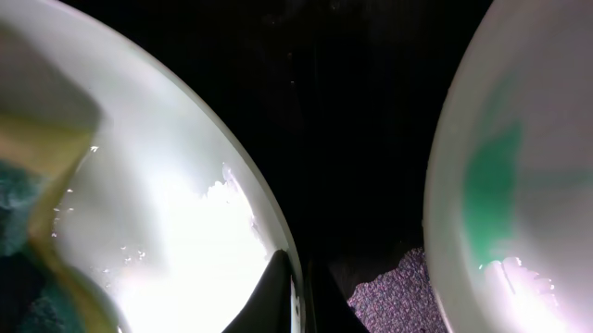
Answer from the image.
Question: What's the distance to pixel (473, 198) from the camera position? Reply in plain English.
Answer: Estimated at 8.2 centimetres.

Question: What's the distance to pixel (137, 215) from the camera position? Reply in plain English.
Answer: Estimated at 10.6 centimetres.

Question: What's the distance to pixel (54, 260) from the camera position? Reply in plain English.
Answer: Estimated at 11.4 centimetres.

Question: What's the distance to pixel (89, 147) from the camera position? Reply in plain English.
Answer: Estimated at 10.4 centimetres.

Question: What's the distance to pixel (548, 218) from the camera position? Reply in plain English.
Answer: Estimated at 7.8 centimetres.

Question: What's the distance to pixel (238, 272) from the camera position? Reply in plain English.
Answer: Estimated at 10.1 centimetres.

